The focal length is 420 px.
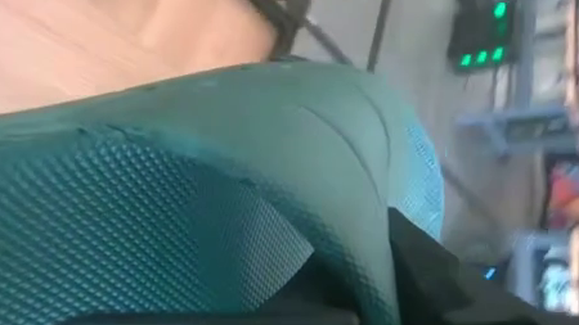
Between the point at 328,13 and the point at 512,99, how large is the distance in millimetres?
1722

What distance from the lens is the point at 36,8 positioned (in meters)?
0.251

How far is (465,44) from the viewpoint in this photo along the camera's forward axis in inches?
123.54

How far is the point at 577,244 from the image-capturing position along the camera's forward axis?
2394 mm

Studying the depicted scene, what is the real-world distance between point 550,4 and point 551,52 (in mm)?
426

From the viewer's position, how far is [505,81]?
3.102m

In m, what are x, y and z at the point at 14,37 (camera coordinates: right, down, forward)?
(-0.152, -0.070, 0.243)

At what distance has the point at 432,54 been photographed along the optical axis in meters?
2.902

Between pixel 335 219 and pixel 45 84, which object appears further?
pixel 45 84

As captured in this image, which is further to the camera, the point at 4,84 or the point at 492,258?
the point at 492,258

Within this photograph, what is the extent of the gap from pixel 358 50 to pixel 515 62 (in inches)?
56.60

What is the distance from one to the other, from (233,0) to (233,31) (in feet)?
0.135

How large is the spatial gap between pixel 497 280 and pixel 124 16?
2.626m

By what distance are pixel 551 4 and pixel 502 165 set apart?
1.425m

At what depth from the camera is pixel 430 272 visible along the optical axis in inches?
2.69

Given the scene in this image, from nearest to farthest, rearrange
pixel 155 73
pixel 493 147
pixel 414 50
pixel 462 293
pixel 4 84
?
1. pixel 462 293
2. pixel 4 84
3. pixel 155 73
4. pixel 414 50
5. pixel 493 147

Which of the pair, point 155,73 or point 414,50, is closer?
point 155,73

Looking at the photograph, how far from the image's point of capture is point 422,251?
0.253 feet

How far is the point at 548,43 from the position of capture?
9.517ft

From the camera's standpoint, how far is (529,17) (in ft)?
9.814

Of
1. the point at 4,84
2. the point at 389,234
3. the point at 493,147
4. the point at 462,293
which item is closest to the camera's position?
the point at 462,293

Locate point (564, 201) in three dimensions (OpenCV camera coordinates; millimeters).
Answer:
(2145, 301, 3102)

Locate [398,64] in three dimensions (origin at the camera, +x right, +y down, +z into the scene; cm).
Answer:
(68.4, -61.2, 257.8)
